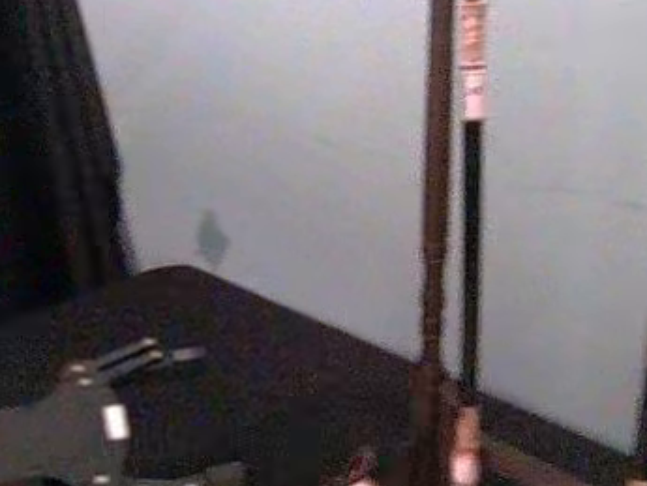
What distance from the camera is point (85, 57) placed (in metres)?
0.899

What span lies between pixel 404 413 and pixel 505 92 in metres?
0.252

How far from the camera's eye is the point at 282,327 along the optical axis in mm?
726

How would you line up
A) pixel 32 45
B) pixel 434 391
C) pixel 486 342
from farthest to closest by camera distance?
pixel 32 45 → pixel 486 342 → pixel 434 391

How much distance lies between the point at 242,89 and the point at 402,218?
0.215 meters

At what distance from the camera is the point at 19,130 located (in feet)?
2.916

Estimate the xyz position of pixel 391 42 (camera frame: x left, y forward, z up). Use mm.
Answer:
(-50, 561, 149)

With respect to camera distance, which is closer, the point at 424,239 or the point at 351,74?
the point at 424,239

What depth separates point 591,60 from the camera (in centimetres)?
45.1

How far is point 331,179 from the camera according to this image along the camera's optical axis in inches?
26.00

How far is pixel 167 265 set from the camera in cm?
93.9

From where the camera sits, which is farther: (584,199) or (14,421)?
(584,199)

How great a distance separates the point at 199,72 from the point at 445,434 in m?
0.500

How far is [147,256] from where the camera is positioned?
0.981 m

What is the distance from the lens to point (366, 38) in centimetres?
57.7

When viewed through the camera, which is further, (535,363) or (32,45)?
(32,45)

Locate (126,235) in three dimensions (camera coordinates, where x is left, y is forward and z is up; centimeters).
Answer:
(27.0, 100.1, 1.0)

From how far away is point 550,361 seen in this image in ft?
1.784

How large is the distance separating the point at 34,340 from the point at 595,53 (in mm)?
597

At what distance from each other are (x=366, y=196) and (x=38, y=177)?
0.487m

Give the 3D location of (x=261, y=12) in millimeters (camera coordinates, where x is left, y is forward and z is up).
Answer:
(55, 656, 202)

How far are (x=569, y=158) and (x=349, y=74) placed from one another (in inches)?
7.85

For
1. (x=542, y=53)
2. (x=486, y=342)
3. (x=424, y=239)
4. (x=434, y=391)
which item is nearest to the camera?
(x=424, y=239)
